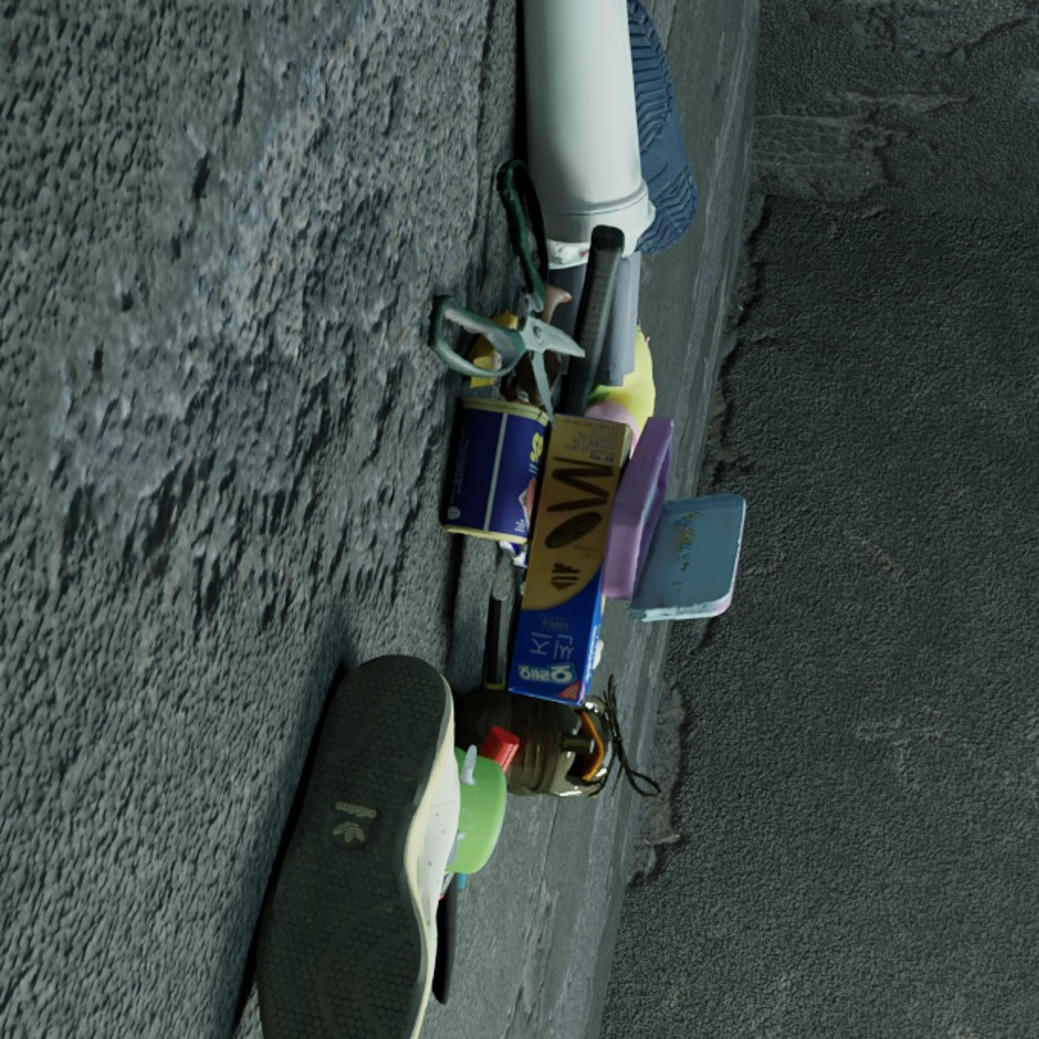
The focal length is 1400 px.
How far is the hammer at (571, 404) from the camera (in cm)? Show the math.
Edges: (606, 224), (531, 591)
Physical span across the view ≈ 29.6 cm
Span in the image = √((606 - 531)² + (591 - 224)²) = 375 px
Depth = focal length × physical span / span in the image = 1400 × 29.6 / 375 = 110.5 cm
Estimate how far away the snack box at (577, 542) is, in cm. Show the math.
Edges: (594, 419), (544, 700)
Physical span across the view ≈ 20.7 cm
Span in the image = √((594 - 544)² + (700 - 419)²) = 285 px
Depth = focal length × physical span / span in the image = 1400 × 20.7 / 285 = 101.7 cm
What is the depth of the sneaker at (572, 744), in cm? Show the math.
Edges: (456, 698), (662, 792)
Physical span across the view ≈ 18.2 cm
Span in the image = √((662 - 456)² + (792 - 698)²) = 226 px
Depth = focal length × physical span / span in the image = 1400 × 18.2 / 226 = 112.7 cm
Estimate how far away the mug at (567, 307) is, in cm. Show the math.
Edges: (621, 265), (620, 385)
Physical span across the view ≈ 10.1 cm
Span in the image = √((621 - 620)² + (385 - 265)²) = 120 px
Depth = focal length × physical span / span in the image = 1400 × 10.1 / 120 = 117.8 cm
